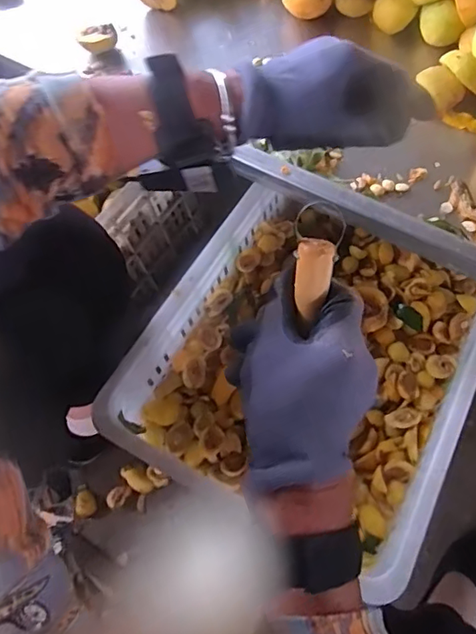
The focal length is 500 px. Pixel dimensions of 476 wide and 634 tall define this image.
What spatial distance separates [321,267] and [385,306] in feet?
1.411

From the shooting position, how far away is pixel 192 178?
0.381 metres

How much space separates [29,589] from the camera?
0.274 m

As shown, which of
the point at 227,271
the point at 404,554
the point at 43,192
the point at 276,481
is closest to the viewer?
the point at 276,481

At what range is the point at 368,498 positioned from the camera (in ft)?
2.157

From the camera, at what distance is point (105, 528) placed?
84.7cm

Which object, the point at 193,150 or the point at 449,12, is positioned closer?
the point at 193,150

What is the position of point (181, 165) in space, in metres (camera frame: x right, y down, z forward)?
(-0.041, -0.115, 0.373)

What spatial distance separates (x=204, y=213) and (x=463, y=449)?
583mm

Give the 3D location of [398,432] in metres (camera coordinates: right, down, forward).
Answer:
(0.216, 0.147, 0.686)

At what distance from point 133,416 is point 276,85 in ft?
1.502

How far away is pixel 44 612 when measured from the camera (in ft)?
0.882

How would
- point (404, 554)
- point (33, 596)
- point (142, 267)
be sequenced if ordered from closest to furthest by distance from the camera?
1. point (33, 596)
2. point (404, 554)
3. point (142, 267)

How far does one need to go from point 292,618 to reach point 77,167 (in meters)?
0.275

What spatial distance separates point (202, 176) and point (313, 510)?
0.779ft

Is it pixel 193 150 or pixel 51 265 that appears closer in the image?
pixel 193 150

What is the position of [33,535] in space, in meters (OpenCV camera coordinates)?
(-0.100, 0.106, 0.300)

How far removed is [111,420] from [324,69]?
1.431 ft

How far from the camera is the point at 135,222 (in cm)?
77.9

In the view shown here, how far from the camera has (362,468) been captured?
679mm

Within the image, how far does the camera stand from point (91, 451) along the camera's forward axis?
2.814 ft

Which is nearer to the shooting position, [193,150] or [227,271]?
[193,150]

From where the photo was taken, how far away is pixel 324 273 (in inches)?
12.09
